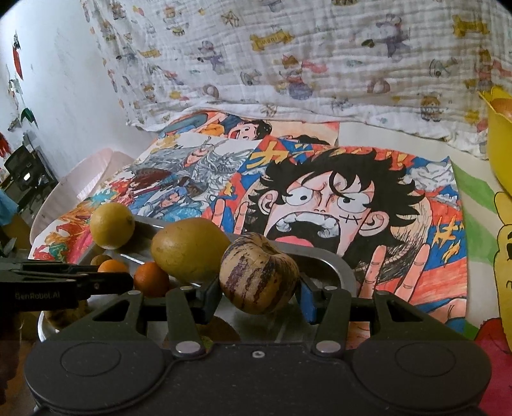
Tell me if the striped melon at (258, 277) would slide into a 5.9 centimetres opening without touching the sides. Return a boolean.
true
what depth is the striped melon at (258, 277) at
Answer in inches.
4.5 inches
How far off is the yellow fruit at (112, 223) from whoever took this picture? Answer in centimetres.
23.2 centimetres
